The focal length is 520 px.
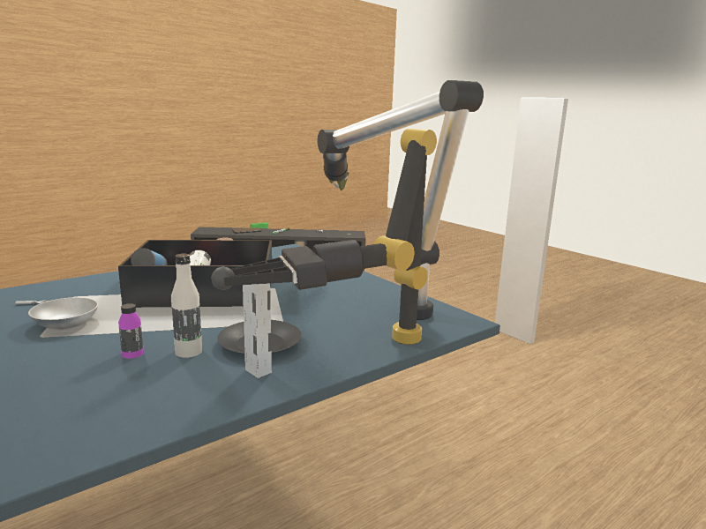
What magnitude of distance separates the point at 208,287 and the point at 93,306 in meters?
0.297

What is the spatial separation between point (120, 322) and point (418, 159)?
74.0cm

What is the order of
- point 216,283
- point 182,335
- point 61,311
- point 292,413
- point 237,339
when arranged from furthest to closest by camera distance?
point 292,413 > point 61,311 > point 237,339 > point 182,335 > point 216,283

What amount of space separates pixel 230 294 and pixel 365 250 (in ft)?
2.123

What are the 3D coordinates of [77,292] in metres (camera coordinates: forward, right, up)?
(1.564, -0.823, -0.083)

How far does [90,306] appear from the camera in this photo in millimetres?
1387

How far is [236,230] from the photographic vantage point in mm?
2786

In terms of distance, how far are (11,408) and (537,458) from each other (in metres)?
1.893

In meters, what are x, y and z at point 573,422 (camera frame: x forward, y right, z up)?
(2.402, 1.009, -0.726)

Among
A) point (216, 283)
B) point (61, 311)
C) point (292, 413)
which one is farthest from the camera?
point (292, 413)

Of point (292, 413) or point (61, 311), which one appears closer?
point (61, 311)

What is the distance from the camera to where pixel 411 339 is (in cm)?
127.4

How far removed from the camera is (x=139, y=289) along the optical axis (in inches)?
56.96

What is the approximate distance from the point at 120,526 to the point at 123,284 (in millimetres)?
877

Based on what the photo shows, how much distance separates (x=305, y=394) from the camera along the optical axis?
104.6 cm

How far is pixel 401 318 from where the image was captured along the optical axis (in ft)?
4.220

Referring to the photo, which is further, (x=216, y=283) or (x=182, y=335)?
(x=182, y=335)

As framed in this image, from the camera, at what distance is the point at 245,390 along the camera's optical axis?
1054 millimetres

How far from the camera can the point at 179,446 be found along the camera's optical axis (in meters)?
0.894

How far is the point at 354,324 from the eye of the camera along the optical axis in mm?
1390

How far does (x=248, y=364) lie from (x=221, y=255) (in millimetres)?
701

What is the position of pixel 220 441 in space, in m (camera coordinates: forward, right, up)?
(2.191, -0.555, -0.740)
